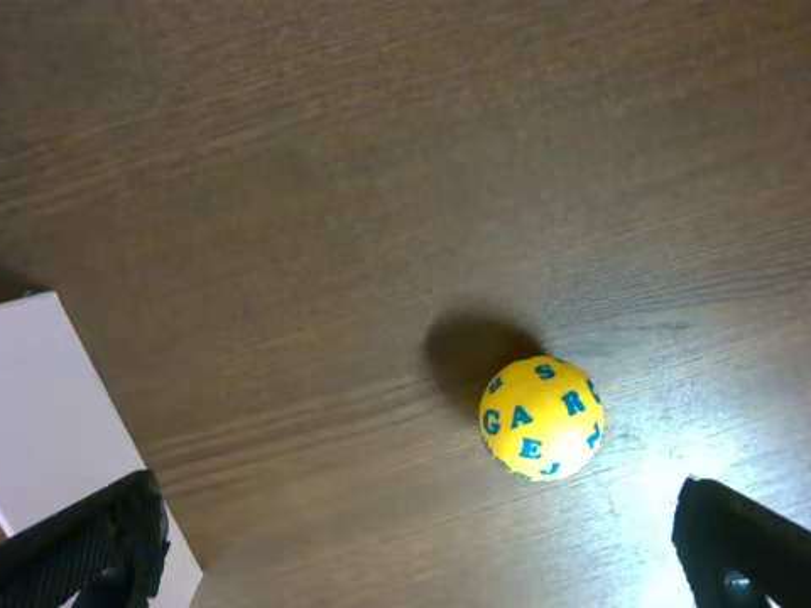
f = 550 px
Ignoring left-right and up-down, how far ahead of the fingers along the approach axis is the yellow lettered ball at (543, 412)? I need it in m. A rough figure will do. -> 0.15 meters
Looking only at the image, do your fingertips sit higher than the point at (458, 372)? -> no
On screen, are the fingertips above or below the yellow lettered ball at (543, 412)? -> below
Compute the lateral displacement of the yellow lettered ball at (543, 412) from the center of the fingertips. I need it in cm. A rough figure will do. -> right: 6 centimeters
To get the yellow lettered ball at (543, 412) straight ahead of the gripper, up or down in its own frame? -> down
